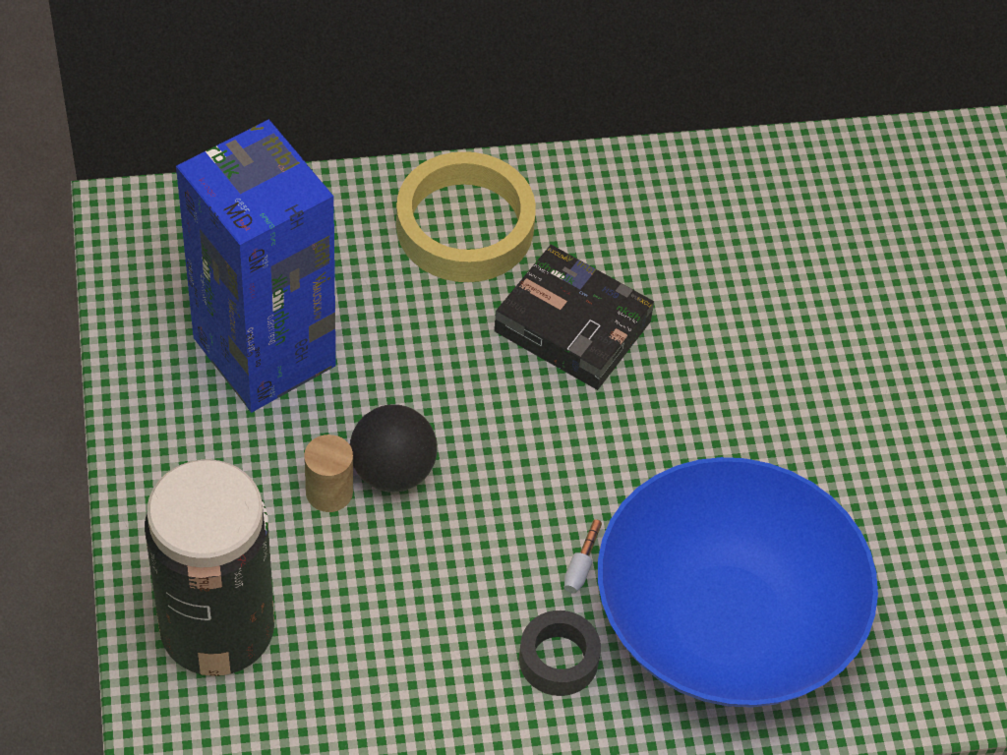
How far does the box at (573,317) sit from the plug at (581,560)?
0.18 m

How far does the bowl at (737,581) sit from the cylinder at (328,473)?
0.27 m

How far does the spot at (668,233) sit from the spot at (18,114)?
1.37 m

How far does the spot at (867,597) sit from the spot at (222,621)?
0.40 m

